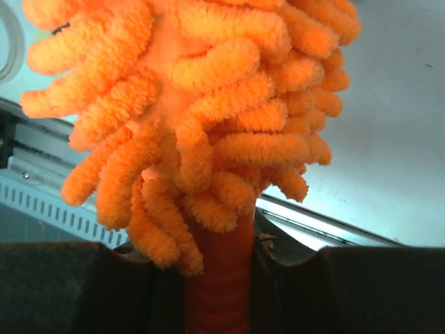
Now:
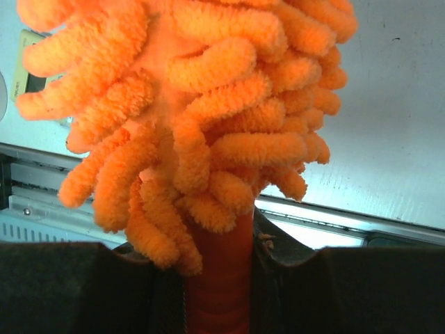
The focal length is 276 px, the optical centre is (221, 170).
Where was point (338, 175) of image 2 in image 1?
[345, 188]
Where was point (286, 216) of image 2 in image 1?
[287, 220]
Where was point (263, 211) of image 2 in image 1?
[265, 212]
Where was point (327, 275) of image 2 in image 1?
on the gripper
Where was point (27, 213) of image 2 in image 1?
[26, 176]
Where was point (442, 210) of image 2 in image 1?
[438, 237]
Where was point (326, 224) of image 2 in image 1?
[325, 234]
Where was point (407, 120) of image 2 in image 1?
[421, 145]
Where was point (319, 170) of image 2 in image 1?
[327, 180]
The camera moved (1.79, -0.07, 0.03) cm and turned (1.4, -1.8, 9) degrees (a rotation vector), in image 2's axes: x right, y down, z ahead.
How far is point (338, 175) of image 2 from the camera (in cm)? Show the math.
Same point in image 1: (345, 188)
Lens distortion: small
Without the rotation = (345, 188) rotated by (-1.4, 1.8, -9) degrees = (358, 174)
Disparity in x = 358 − 338 = 20 px
Pixels from centre = 358 − 221 = 137 px
Depth = (focal length × move right − pixels from centre × move ahead) / disparity = (276 × 1.79 − 137 × 0.03) / 20 = (494.04 − 4.11) / 20 = 489.93 / 20 = 24.5 cm
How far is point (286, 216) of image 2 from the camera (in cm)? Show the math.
Same point in image 1: (287, 220)
Lens distortion: small
Without the rotation = (287, 220) rotated by (-1.4, 1.8, -9) degrees = (304, 216)
Disparity in x = 304 − 286 = 18 px
Pixels from centre = 304 − 221 = 83 px
Depth = (focal length × move right − pixels from centre × move ahead) / disparity = (276 × 1.79 − 83 × 0.03) / 18 = (494.04 − 2.49) / 18 = 491.55 / 18 = 27.3 cm
